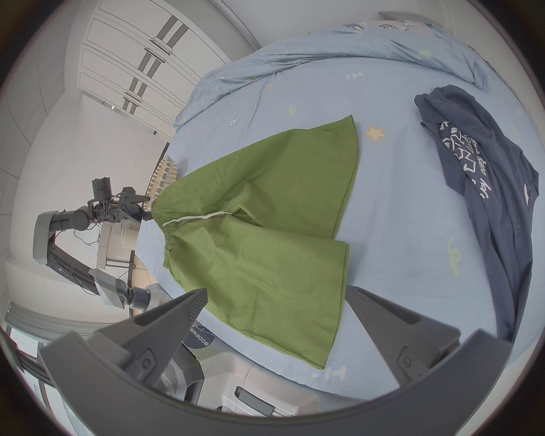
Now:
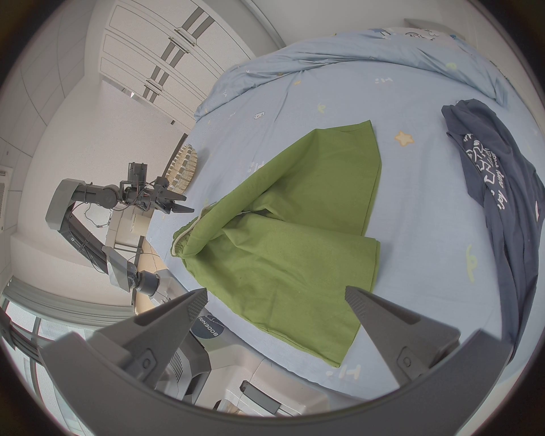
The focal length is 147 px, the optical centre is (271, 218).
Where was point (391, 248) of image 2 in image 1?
[365, 248]
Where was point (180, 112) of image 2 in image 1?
[161, 122]
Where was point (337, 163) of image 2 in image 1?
[307, 167]
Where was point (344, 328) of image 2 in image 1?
[322, 331]
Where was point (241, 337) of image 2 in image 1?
[229, 344]
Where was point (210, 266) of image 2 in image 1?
[195, 276]
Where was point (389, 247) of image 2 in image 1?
[363, 248]
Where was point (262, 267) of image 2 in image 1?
[242, 275]
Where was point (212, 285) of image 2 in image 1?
hidden
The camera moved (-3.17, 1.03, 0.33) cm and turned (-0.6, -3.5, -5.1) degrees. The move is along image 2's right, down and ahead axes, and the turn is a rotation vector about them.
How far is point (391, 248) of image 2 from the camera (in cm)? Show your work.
Match in image 1: (365, 248)
Lens distortion: too large to triangulate
Depth ≈ 16.9 cm
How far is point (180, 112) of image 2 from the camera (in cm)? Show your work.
Match in image 1: (161, 122)
Lens distortion: too large to triangulate
Depth ≈ 145.8 cm
